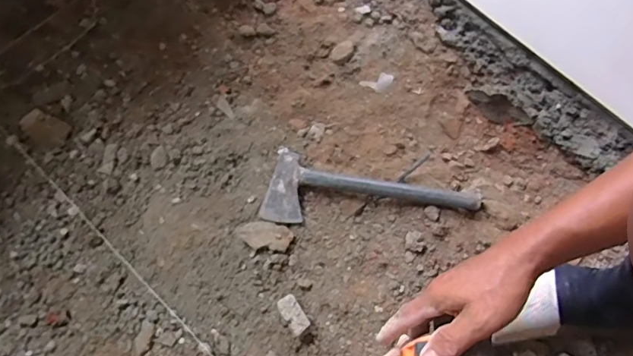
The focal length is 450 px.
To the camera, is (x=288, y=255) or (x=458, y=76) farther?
(x=458, y=76)

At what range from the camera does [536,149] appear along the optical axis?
0.644 meters

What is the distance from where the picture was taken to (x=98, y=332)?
1.887ft

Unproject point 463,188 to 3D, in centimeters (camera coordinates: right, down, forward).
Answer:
(20.8, 1.5, 62.7)

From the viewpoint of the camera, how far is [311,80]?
2.271 feet

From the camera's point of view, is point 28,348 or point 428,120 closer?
point 28,348

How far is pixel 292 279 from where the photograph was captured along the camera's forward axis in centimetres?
59.0

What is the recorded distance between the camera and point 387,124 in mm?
673

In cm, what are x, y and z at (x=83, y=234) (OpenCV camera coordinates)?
(-29.8, 7.3, 61.2)

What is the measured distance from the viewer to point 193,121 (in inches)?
26.59

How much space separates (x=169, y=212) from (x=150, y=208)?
0.089ft

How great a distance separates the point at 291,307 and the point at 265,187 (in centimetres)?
16.4

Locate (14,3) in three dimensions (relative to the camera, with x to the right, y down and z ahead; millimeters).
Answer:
(-433, -252, 705)

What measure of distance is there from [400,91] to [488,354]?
1.404ft

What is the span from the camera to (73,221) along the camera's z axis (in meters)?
0.618

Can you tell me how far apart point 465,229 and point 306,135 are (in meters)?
0.259

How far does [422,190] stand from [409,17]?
0.979ft

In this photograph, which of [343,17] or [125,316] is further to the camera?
[343,17]

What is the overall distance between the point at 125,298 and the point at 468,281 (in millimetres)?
431

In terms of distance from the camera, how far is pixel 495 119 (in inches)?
26.13

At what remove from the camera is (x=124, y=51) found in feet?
2.342
